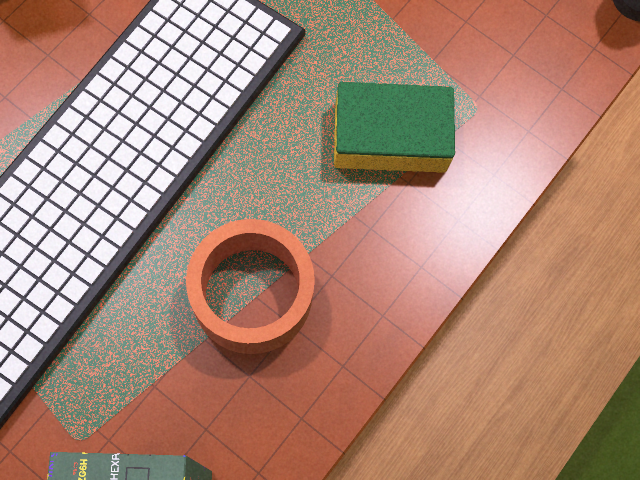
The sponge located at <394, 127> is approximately 9.9cm in width.
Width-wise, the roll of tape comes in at 9.8cm.
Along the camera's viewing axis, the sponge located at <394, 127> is 73.9cm out.
